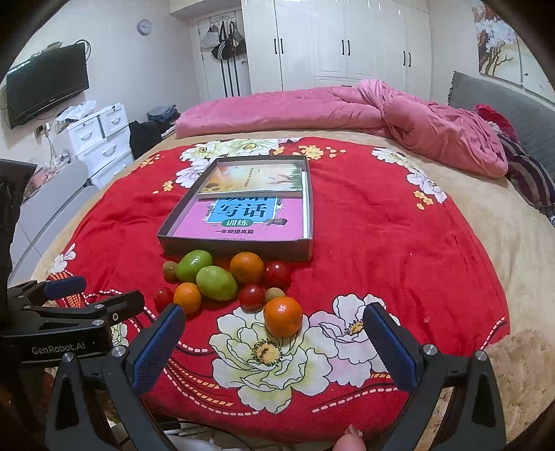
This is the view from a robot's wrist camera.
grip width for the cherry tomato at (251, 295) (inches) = 1.2
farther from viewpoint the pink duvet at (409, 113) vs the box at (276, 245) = pink duvet
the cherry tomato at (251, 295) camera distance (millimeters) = 238
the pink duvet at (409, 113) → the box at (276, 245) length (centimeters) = 64.6
